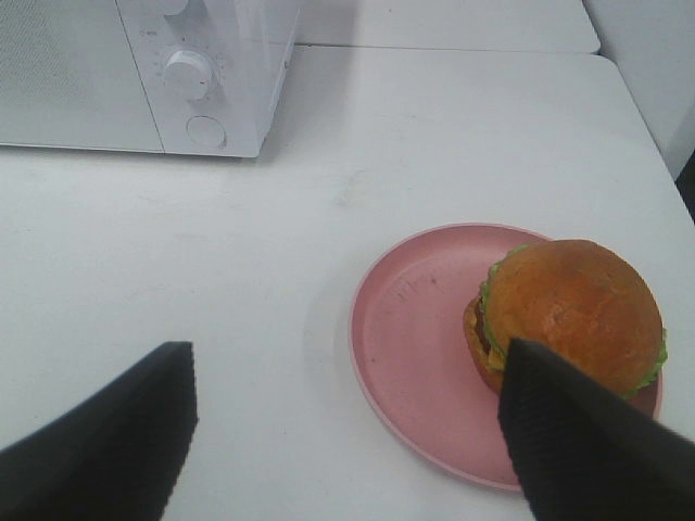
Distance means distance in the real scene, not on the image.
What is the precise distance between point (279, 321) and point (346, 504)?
14.1cm

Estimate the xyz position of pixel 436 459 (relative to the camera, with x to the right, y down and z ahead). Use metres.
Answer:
(0.053, 0.133, 0.329)

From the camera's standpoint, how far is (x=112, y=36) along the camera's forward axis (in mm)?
442

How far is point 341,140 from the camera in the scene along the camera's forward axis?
0.57 m

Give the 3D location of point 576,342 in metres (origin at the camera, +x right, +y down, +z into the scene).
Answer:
(0.121, 0.054, 0.289)

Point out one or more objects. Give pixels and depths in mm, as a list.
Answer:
- round pink plate (418, 327): 412 mm
- glossy golden-brown burger (570, 315): 295 mm

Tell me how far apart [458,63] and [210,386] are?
0.49 metres

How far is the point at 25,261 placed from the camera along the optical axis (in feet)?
1.51

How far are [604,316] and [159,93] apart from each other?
394 millimetres

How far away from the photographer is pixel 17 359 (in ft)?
1.30

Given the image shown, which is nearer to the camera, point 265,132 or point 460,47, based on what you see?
point 265,132

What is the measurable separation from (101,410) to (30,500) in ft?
0.08

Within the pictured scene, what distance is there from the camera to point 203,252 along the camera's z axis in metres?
0.47

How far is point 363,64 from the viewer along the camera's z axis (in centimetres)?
67.2

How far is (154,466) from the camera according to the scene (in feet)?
0.32

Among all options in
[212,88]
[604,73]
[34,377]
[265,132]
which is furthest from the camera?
[604,73]

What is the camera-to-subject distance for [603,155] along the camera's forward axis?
0.56m

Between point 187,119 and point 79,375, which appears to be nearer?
point 79,375
